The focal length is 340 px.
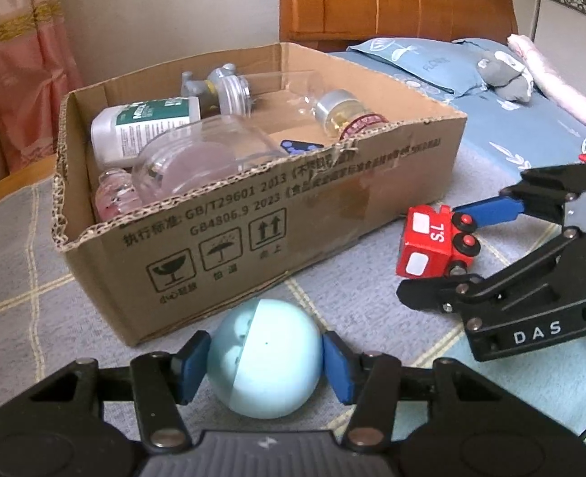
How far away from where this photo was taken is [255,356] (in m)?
0.124

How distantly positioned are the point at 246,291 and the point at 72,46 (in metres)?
1.047

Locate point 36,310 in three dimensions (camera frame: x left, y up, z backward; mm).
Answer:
(160, -43, -162)

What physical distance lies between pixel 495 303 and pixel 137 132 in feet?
0.789

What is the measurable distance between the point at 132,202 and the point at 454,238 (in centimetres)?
18.6

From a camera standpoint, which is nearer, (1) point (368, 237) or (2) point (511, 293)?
(2) point (511, 293)

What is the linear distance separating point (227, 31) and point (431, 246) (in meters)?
1.141

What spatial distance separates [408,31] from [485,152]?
2.912 ft

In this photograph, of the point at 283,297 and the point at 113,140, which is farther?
the point at 113,140

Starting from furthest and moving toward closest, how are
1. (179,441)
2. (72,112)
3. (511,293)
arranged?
(72,112), (511,293), (179,441)

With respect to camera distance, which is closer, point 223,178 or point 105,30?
point 223,178

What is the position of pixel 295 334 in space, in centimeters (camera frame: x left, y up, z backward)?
(-0.1, -3.9, -13.2)

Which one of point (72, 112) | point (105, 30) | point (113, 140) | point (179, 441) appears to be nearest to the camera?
point (179, 441)

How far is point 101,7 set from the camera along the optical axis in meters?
0.712

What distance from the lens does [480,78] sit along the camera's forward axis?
3.020ft

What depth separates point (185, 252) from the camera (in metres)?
0.136

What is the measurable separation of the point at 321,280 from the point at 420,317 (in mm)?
63

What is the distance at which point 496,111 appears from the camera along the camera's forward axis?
796 millimetres

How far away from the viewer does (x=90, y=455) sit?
44 mm

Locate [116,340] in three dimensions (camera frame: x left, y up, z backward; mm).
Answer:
(94, -54, -157)

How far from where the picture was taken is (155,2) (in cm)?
80.2

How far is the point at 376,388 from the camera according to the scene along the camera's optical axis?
78mm

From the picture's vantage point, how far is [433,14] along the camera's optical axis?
3.828ft
